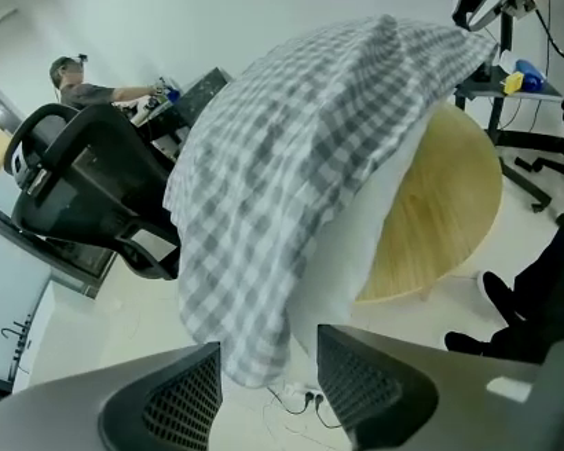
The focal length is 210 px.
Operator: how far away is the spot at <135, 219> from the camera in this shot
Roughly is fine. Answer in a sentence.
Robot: The depth of the spot at <135, 219> is 589mm.
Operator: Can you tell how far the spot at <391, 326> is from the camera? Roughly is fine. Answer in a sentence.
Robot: Measured from the camera, the spot at <391, 326> is 756mm away.
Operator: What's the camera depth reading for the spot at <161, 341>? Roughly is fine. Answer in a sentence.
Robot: The z-distance from the camera to the spot at <161, 341> is 1152mm.
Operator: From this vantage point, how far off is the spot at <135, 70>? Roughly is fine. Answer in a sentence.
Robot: Along the camera's viewing axis, the spot at <135, 70> is 1297mm out.
